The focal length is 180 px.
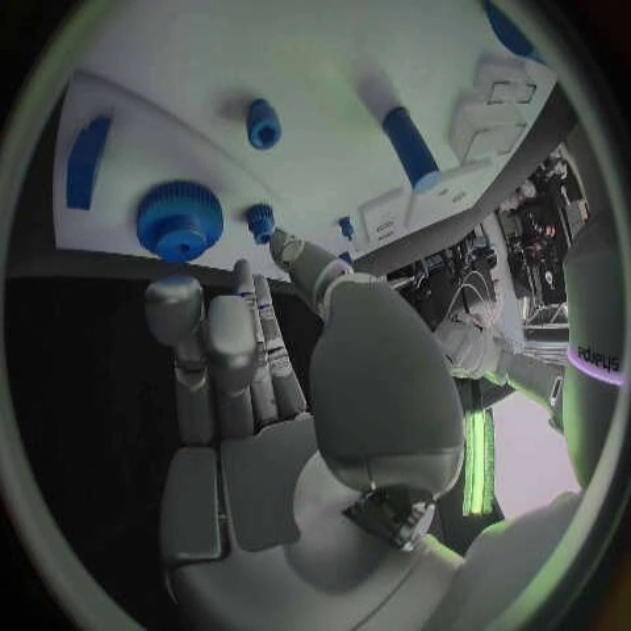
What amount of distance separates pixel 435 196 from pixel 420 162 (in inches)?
6.47

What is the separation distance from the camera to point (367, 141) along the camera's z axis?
9.6 cm

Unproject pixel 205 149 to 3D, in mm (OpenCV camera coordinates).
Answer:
(-58, -74, 71)

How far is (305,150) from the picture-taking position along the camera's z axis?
95mm

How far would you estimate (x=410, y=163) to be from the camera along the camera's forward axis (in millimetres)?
70

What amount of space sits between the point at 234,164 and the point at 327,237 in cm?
15.7

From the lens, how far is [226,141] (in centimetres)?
7.2

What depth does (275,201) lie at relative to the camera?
135 mm

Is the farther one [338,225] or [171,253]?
[338,225]

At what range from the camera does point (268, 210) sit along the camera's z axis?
0.442 feet

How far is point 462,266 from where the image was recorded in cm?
59.5

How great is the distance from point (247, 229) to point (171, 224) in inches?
3.07

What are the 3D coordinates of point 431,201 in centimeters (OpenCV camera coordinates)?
(16.3, -12.3, 18.7)

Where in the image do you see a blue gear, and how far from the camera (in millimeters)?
(178, 218), 88 millimeters

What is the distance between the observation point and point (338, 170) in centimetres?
12.0

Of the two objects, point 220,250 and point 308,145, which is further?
point 220,250

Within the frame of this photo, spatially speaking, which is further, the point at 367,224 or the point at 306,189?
the point at 367,224

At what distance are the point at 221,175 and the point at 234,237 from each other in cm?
6.9
